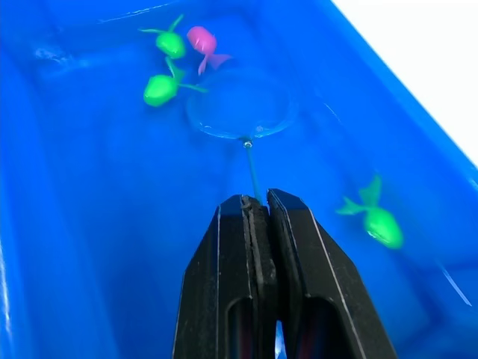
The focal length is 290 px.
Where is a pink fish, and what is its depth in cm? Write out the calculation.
Pixel: (202, 39)
Edges: (202, 27), (216, 69)
Size in the image = sqrt((216 - 202)**2 + (69 - 27)**2) = 44 px
Physical size ~ 3.0 cm
Distance = focal length * physical size / size in the image = 290 * 3.0 / 44 = 19.8 cm
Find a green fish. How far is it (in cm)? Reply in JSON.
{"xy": [381, 224], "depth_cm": 15.4}
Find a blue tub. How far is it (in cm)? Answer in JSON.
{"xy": [113, 187], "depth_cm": 16.7}
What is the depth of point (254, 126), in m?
0.188
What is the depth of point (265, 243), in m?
0.069
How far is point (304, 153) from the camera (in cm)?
18.7
